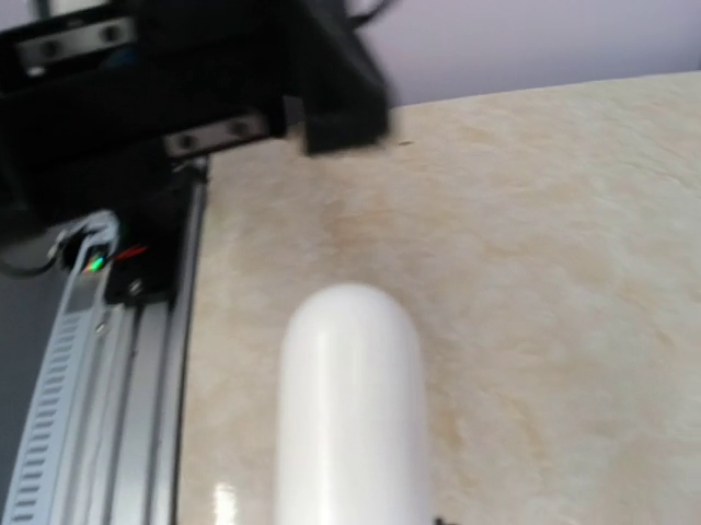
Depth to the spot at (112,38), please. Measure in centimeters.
17.2 cm.
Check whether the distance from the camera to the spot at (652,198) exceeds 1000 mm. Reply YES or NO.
NO.
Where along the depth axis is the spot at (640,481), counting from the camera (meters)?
0.308 m.
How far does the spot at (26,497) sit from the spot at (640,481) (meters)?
0.413 m.
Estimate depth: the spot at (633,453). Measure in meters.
0.322 m.
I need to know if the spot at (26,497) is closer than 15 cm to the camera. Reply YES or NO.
NO.
